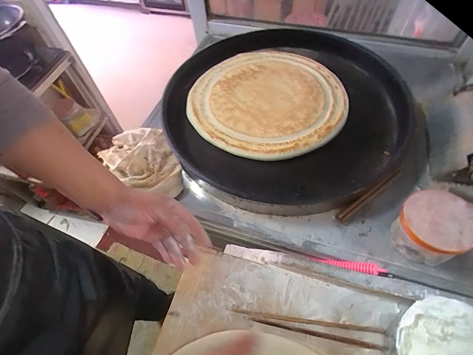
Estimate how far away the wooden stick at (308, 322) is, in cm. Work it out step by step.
Opposite edges: (231, 310), (384, 332)
True size: about 23.7 cm
Size in the image = sqrt((384 - 231)^2 + (332 - 310)^2) = 155 px
Focal length: about 250 px
Depth = focal length * true size / size in the image = 250 * 23.7 / 155 = 38.2 cm
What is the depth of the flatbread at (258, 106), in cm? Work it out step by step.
Opposite edges: (186, 105), (348, 105)
True size: about 39.3 cm
Size in the image = 348 - 186 = 162 px
Depth = focal length * true size / size in the image = 250 * 39.3 / 162 = 60.6 cm
